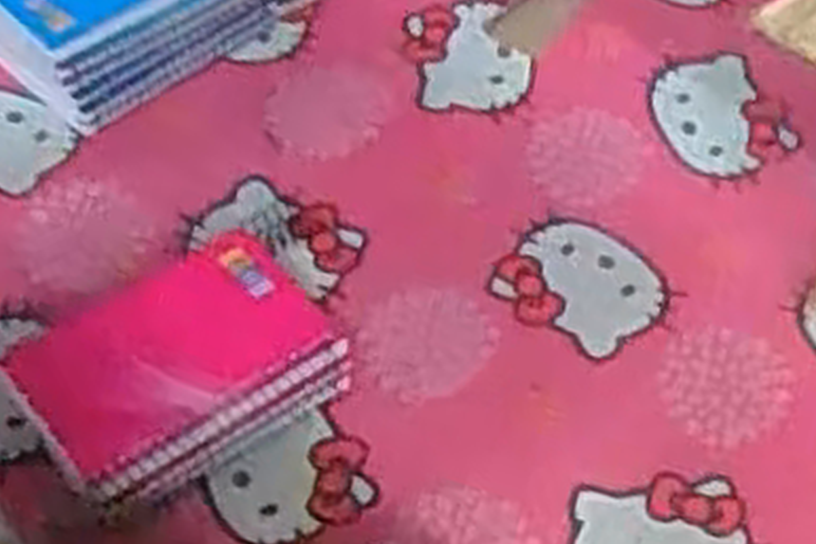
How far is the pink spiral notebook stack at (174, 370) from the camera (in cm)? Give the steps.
Endpoints: (48, 458), (323, 309)
Real size ≈ 14.3 cm
Apparent size = √((323 - 48)² + (458 - 309)²) = 313 px
Focal length ≈ 1550 px
Distance = focal length × real size / apparent size = 1550 × 14.3 / 313 = 70.8 cm
